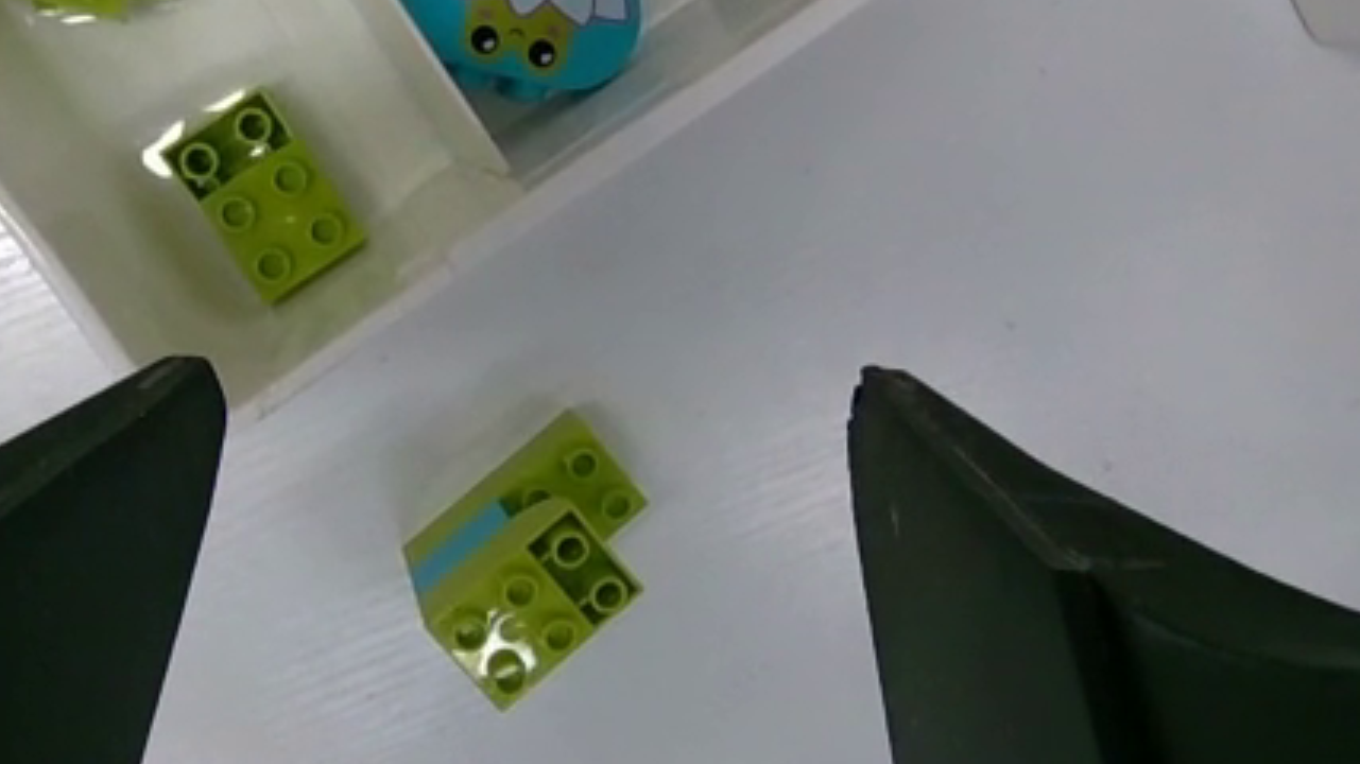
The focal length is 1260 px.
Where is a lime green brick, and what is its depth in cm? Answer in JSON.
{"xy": [243, 163], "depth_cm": 32.6}
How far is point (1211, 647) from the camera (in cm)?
6.6
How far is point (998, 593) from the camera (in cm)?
9.3
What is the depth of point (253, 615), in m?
0.353
